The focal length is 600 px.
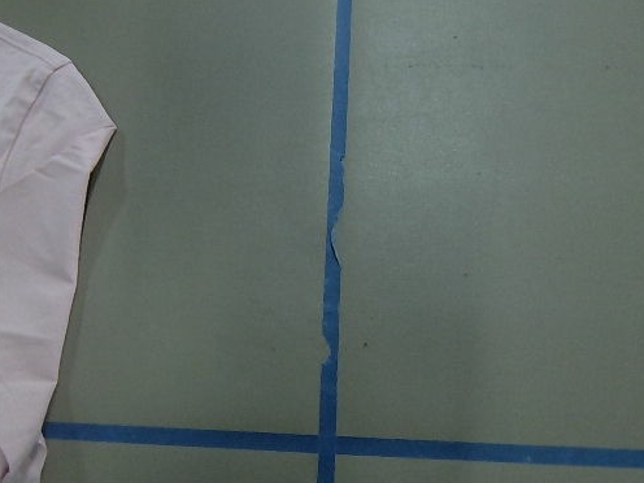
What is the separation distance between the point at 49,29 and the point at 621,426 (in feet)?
1.477

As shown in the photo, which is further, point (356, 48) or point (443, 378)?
point (356, 48)

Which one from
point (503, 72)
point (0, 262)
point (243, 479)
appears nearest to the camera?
point (243, 479)

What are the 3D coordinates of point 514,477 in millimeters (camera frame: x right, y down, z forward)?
(106, 130, 336)

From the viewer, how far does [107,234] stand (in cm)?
38.1

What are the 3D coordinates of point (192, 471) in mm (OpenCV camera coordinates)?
(-74, 132, 341)

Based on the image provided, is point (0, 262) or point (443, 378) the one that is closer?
point (443, 378)

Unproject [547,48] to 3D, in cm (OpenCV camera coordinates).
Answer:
(14.9, -12.8, 40.4)

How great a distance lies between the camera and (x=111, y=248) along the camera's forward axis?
1.241ft

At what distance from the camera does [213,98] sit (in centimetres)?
40.3

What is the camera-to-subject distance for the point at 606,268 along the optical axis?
14.36 inches

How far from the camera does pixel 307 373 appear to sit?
35.3cm

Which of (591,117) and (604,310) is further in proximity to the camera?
(591,117)

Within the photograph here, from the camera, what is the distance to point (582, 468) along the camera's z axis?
13.23 inches

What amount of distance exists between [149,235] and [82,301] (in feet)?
0.192

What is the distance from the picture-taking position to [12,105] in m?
0.406

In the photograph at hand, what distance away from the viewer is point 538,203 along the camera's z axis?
1.236 feet

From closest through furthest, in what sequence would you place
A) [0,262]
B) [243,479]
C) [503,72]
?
[243,479] < [0,262] < [503,72]

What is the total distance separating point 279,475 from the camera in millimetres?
339

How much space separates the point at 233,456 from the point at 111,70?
0.269 meters

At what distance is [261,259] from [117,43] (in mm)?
190

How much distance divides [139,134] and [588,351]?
311 mm

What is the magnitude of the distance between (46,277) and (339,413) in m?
0.201
